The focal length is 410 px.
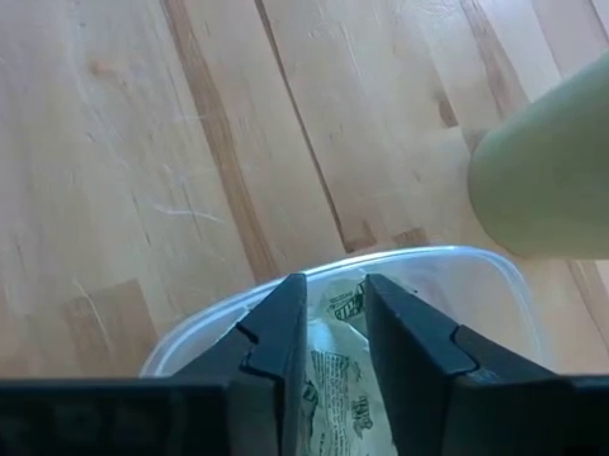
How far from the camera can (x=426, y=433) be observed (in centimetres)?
7.1

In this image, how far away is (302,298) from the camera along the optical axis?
0.296 ft

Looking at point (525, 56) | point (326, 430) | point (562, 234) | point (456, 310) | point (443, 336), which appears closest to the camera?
point (443, 336)

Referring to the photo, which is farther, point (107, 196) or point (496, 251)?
point (496, 251)

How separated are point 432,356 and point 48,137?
0.530 feet

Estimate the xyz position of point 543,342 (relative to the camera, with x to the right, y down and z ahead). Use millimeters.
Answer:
(124, 60, 212)

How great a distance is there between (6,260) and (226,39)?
0.419 feet

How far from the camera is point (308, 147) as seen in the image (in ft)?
0.628

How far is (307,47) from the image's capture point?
0.200 metres

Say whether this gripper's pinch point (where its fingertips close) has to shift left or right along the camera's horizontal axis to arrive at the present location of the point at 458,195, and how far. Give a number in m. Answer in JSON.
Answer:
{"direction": "right", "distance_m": 0.068}

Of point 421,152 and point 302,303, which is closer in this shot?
point 302,303

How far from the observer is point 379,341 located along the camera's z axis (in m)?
0.094

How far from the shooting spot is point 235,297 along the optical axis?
0.167 m

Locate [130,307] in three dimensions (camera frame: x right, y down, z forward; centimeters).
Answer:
(-6.7, 3.0, 15.9)

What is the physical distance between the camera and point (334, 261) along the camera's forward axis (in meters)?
0.185

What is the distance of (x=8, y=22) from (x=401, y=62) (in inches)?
6.95

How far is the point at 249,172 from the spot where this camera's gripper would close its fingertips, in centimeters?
9.0

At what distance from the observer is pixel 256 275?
0.175 metres

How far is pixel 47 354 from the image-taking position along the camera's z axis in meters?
0.148

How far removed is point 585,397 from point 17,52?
20.5 cm

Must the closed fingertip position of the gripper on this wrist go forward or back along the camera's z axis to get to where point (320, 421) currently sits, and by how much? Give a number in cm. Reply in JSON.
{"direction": "forward", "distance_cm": 4.1}

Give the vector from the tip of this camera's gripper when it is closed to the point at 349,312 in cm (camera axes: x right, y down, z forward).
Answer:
(0.9, 1.8, 6.9)

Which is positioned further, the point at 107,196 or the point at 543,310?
the point at 543,310

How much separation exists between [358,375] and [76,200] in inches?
5.00

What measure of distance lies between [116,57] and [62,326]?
0.110 m

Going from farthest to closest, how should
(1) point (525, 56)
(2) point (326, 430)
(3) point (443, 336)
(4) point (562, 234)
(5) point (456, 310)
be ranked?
1. (1) point (525, 56)
2. (5) point (456, 310)
3. (4) point (562, 234)
4. (2) point (326, 430)
5. (3) point (443, 336)

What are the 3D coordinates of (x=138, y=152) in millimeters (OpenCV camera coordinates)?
(-68, -31, 169)
